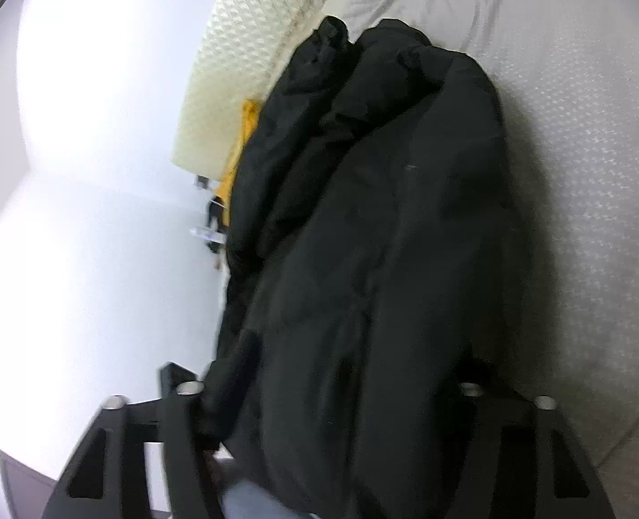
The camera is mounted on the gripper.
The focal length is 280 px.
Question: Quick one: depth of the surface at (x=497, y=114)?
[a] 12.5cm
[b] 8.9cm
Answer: [a] 12.5cm

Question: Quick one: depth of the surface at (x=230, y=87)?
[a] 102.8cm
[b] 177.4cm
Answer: [a] 102.8cm

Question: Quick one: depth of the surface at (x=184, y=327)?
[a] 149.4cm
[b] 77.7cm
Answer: [a] 149.4cm

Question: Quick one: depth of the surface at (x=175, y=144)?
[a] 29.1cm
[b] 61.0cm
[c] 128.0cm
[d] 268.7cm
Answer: [c] 128.0cm

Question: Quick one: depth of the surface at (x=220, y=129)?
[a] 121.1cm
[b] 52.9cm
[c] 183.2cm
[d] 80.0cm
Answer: [a] 121.1cm

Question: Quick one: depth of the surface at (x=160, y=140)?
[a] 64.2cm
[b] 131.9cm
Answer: [b] 131.9cm

